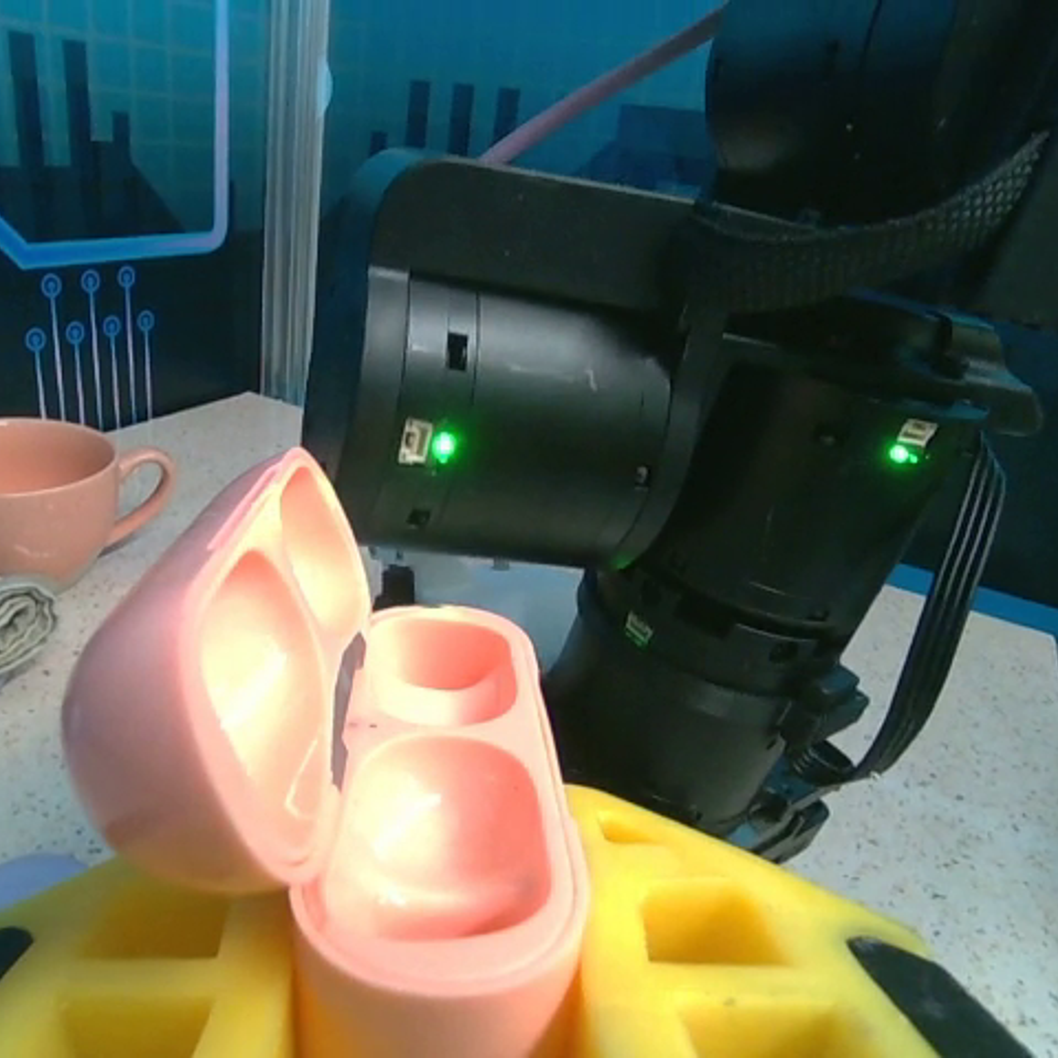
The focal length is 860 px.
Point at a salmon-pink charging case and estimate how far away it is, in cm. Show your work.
Location: (435, 876)
Endpoints: (157, 563), (566, 1014)
Apparent size = sqrt((566 - 157)^2 + (1014 - 563)^2) = 609 px
Actual size ≈ 4.2 cm
Depth = focal length * actual size / apparent size = 860 * 4.2 / 609 = 5.9 cm
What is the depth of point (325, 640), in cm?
8.4
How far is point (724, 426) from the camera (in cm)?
15.6
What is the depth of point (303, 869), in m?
0.057
